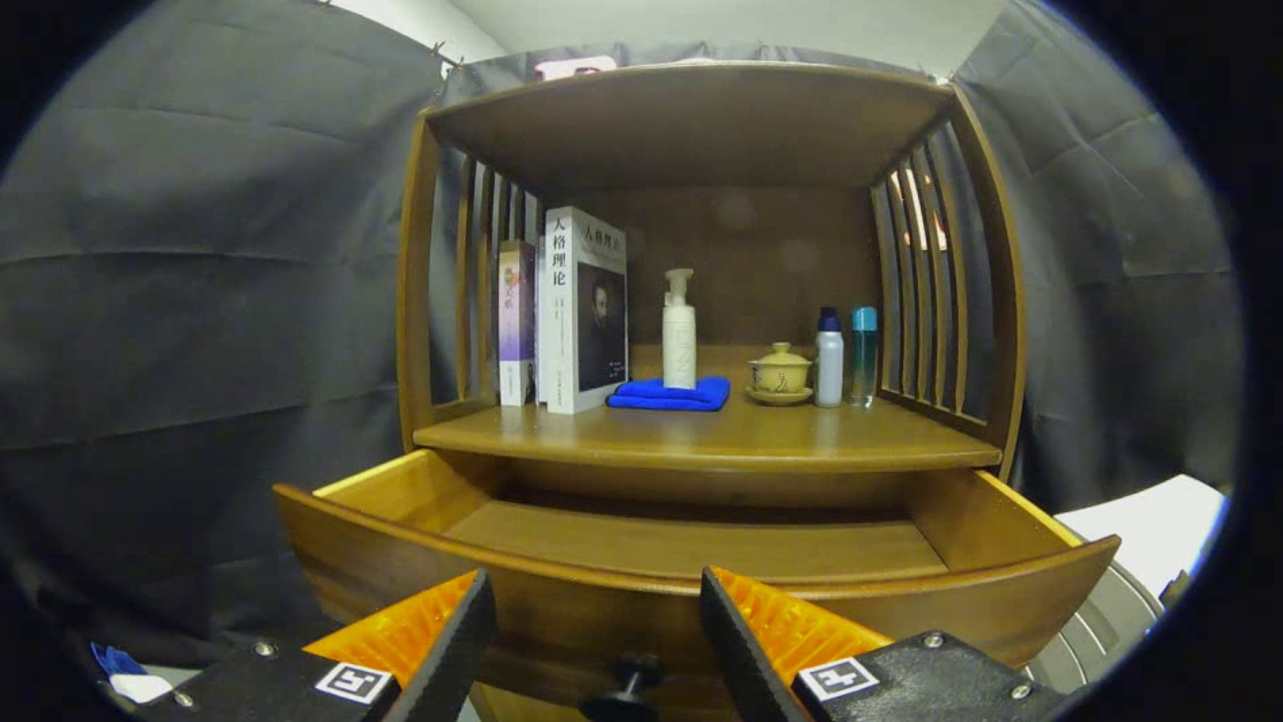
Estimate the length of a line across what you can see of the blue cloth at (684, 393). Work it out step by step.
Actual span ≈ 13.9 cm
Edge pixels: (614, 393), (728, 393)
Span in the image = 728 − 614 = 114 px
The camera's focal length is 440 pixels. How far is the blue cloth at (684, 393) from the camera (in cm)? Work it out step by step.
Distance from the camera = focal length × actual span ÷ span in the image = 440 × 13.9 ÷ 114 = 53.6 cm
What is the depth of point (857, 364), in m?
0.499
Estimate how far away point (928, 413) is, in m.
0.393
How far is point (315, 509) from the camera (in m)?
0.223
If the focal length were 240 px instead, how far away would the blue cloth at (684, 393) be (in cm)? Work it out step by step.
Distance from the camera = focal length × actual span ÷ span in the image = 240 × 13.9 ÷ 114 = 29.3 cm
